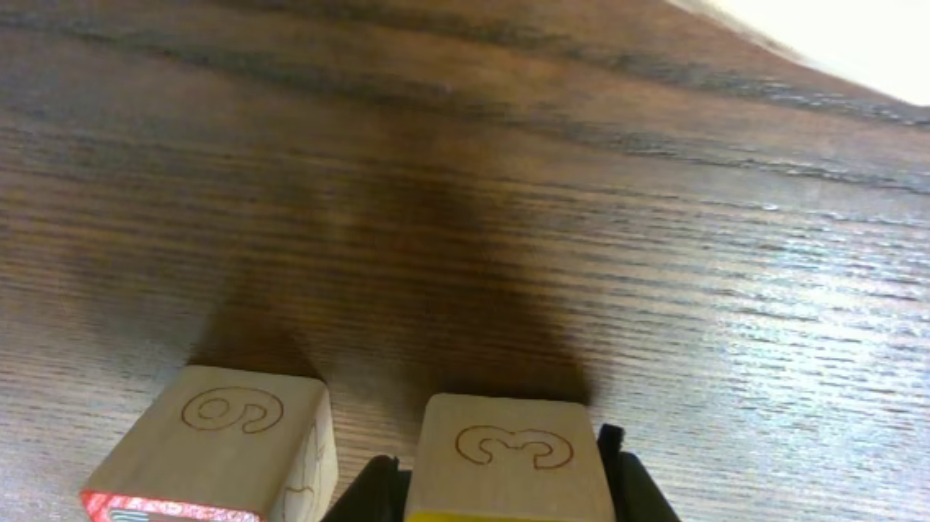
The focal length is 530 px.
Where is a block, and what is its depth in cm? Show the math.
Pixel: (508, 504)
Opposite edges: (410, 491), (609, 491)
Span in the image = 609 - 410 = 199 px
Physical span ≈ 2.9 cm
Distance = focal length × physical span / span in the image = 530 × 2.9 / 199 = 7.7 cm
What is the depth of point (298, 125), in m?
0.079
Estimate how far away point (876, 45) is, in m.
0.066
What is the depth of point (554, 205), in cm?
8.2
